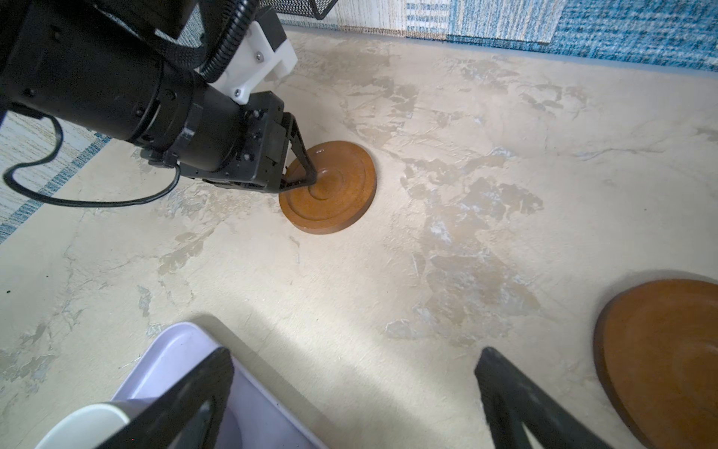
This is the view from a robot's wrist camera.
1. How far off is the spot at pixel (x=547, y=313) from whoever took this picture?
Roughly 184 mm
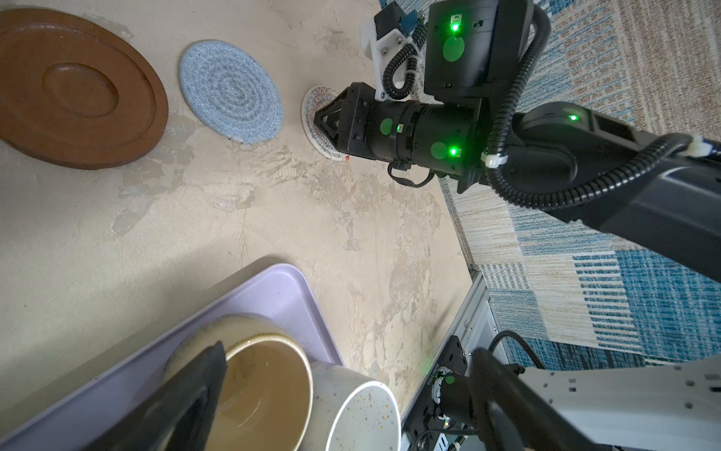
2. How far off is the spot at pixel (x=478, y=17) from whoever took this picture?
Roughly 168 mm
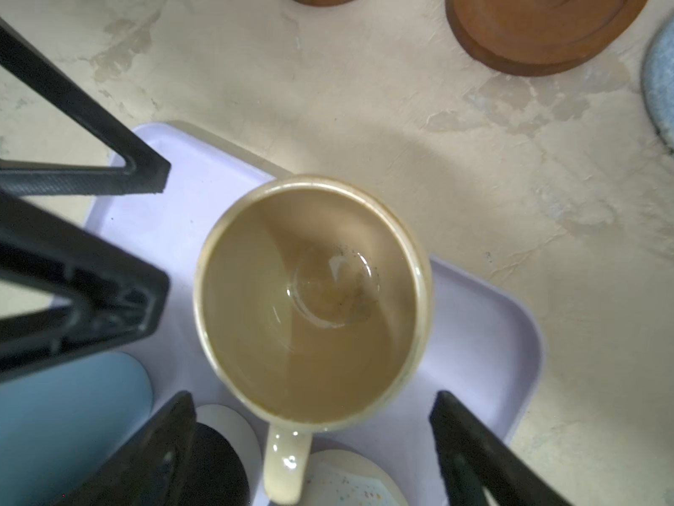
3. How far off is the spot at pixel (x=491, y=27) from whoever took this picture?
Roughly 181 mm
